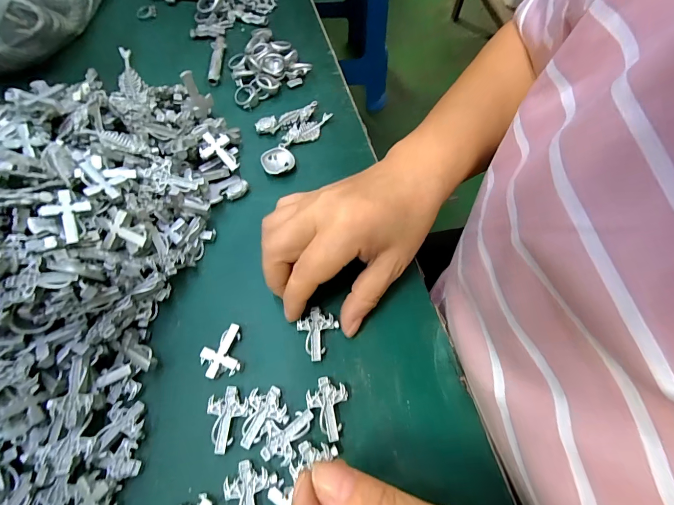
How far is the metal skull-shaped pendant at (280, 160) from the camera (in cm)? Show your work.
Endpoints: (262, 167), (293, 155)
Actual size ≈ 2.8 cm
Size in the image = √((293 − 262)² + (167 − 155)²) = 33 px
Focal length ≈ 350 px
Distance = focal length × actual size / size in the image = 350 × 2.8 / 33 = 29.7 cm
